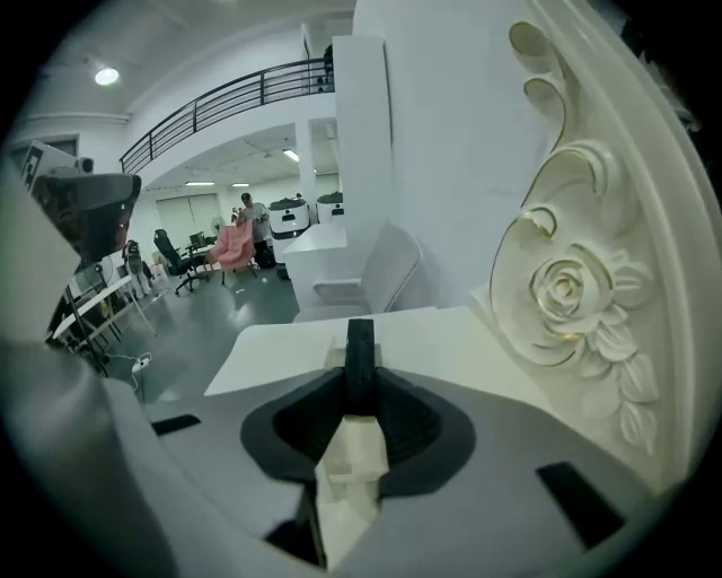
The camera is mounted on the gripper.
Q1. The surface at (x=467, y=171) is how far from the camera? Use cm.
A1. About 24.2cm

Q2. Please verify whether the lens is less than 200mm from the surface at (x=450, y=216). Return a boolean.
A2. False

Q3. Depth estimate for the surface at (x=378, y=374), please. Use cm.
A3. About 9.5cm

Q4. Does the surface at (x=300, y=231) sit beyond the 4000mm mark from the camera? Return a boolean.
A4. False

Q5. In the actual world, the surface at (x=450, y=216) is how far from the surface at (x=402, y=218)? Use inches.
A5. About 14.6in

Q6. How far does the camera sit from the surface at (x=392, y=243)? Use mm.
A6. About 575mm

